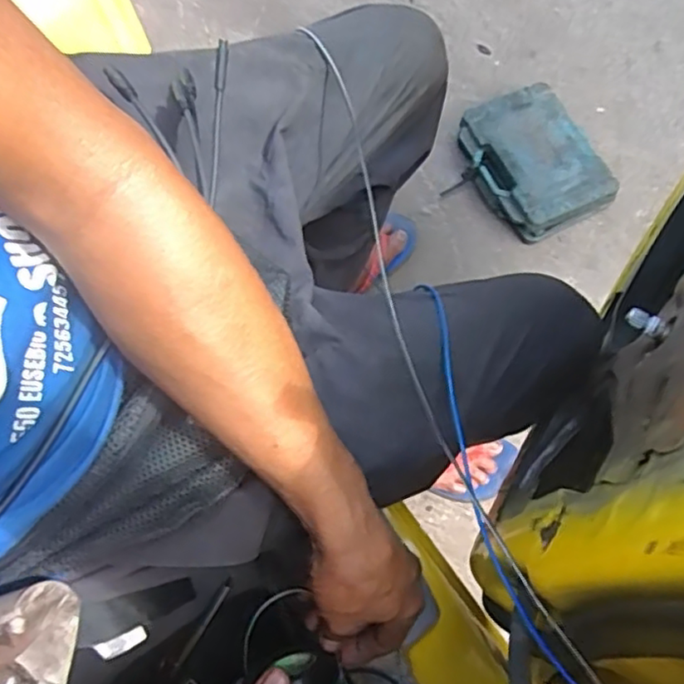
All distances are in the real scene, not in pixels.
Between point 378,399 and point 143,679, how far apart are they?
464 mm

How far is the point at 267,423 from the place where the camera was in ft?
1.10

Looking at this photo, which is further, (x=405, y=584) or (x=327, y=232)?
(x=327, y=232)

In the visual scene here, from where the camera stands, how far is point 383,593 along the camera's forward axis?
0.39 meters

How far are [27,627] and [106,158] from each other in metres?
0.26

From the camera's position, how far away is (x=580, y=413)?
1.727ft

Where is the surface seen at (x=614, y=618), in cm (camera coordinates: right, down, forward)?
(10.9, 11.0, 25.1)

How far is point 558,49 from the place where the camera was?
113.9 cm

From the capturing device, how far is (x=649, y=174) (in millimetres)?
1073

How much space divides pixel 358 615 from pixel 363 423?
12.2 cm

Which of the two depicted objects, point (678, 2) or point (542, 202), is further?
point (678, 2)

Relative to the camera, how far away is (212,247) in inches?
11.70

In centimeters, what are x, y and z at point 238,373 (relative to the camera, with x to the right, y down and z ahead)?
(-5.3, 1.6, 32.2)

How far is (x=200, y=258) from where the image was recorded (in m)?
0.29

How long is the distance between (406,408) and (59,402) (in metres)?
0.22

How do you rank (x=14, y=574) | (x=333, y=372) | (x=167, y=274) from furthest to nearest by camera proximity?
(x=333, y=372) → (x=14, y=574) → (x=167, y=274)

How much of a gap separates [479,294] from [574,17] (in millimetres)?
912

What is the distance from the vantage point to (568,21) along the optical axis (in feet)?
3.80

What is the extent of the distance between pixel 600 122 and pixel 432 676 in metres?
0.95

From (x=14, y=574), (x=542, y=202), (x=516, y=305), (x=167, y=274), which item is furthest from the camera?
(x=542, y=202)

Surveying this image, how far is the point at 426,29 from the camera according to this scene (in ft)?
1.94

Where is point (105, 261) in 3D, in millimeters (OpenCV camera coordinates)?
(-107, -36, 286)
